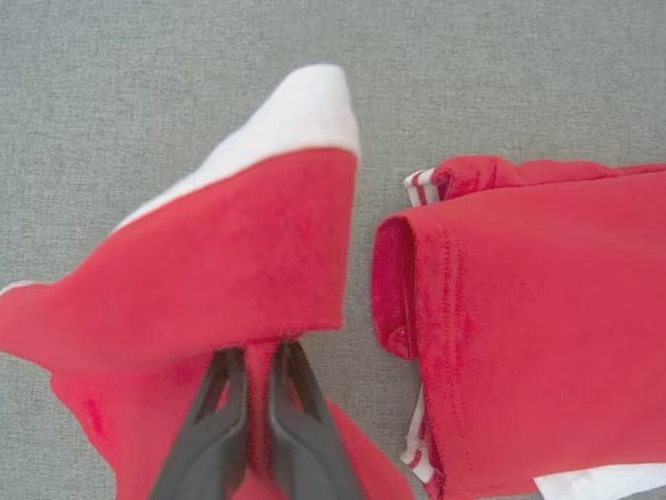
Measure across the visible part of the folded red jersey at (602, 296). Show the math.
Physical size ≈ 15.4 cm
Edges: (572, 161), (645, 489)
Apparent size = √((645 − 572)² + (489 − 161)²) = 336 px
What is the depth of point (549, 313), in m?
0.200
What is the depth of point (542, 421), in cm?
20.6
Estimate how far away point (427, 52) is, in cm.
25.8
